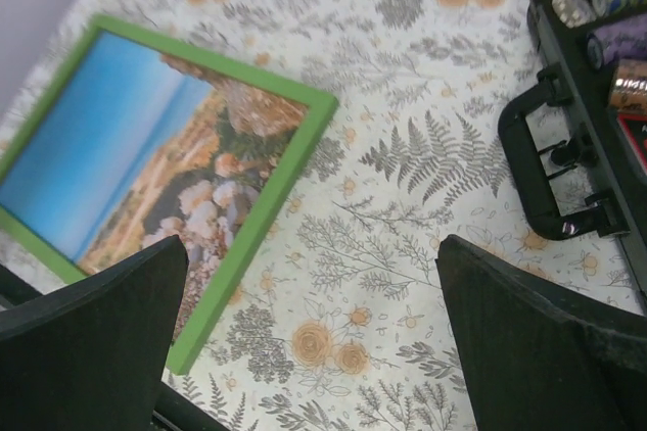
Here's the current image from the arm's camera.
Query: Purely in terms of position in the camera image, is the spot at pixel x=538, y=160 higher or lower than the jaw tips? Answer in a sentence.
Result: The spot at pixel x=538, y=160 is higher in the camera image.
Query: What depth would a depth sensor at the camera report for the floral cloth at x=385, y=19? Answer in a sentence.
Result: It's roughly 51.6 centimetres from the lens.
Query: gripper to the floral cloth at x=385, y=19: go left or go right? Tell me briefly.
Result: Right for the floral cloth at x=385, y=19.
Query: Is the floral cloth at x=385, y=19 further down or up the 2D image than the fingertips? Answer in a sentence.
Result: In the 2D image, the floral cloth at x=385, y=19 appears further up.
